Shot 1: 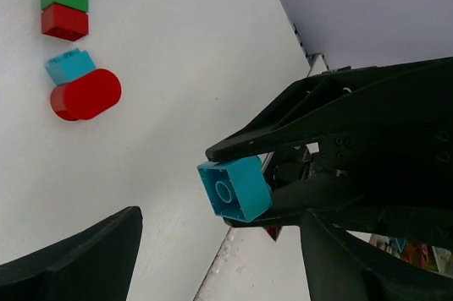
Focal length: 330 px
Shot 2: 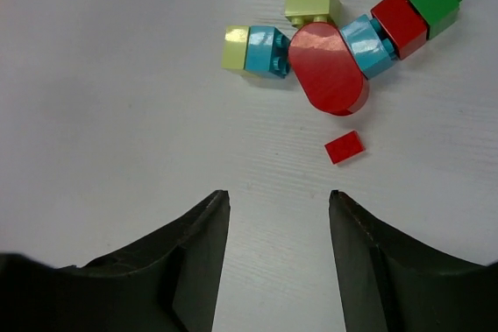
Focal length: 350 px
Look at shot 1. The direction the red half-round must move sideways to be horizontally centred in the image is right.
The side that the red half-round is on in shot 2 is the right.
